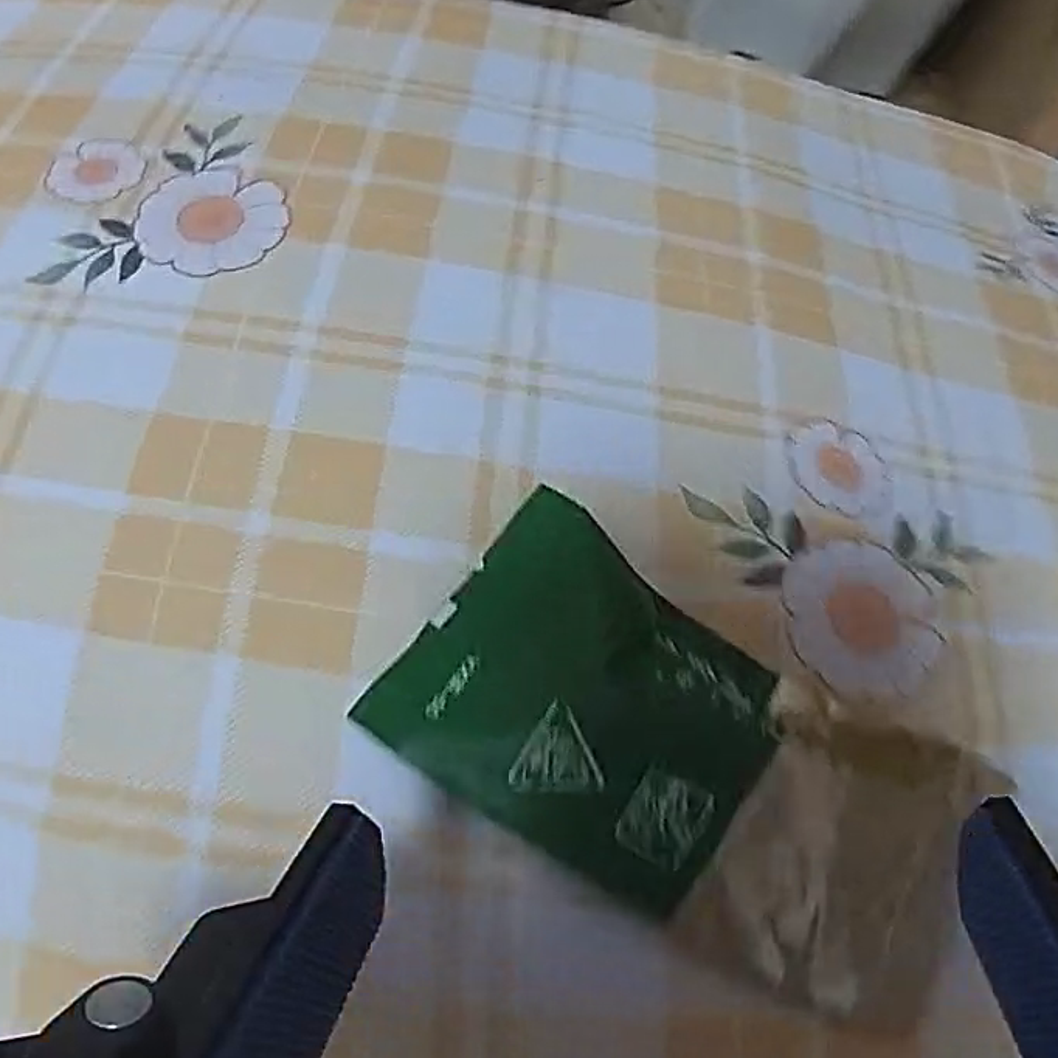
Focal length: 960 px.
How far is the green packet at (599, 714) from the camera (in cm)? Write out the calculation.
Real size ≈ 6.1 cm
Endpoints: (451, 602), (733, 816)
Size in the image = sqrt((733 - 451)^2 + (816 - 602)^2) = 354 px
Depth = focal length * real size / size in the image = 960 * 6.1 / 354 = 16.5 cm
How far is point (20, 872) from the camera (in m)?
0.121
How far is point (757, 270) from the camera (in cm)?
24.6
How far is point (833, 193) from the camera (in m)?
0.279
